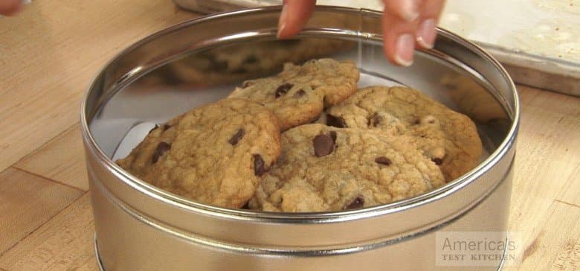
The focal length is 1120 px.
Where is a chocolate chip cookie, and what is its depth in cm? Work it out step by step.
Location: (343, 171)
Edges: (260, 182), (434, 164)
Size in pixels = sqrt((434 - 260)^2 + (182 - 164)^2) = 175 px
Actual size: about 8.6 cm
Depth = focal length * actual size / size in pixels = 1120 * 8.6 / 175 = 55.0 cm
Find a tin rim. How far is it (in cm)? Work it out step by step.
Location: (306, 217)
Edges: (89, 146), (514, 140)
Size in pixels = sqrt((514 - 89)^2 + (146 - 140)^2) = 425 px
Actual size: about 18.6 cm
Depth = focal length * actual size / size in pixels = 1120 * 18.6 / 425 = 49.0 cm
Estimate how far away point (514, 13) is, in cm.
76.8
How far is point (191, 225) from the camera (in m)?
0.491
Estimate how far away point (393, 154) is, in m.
0.557
